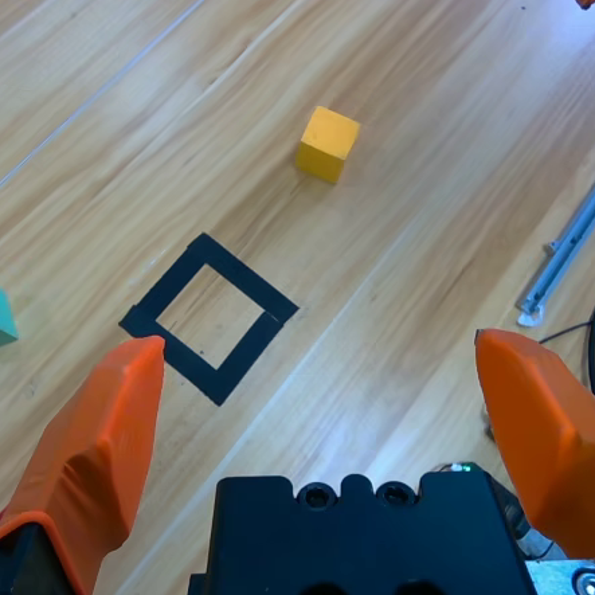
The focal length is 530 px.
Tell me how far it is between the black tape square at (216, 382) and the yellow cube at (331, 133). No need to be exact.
I'd say 220 mm.

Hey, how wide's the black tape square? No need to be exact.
That'd be about 101 mm.

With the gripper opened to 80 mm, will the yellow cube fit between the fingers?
yep

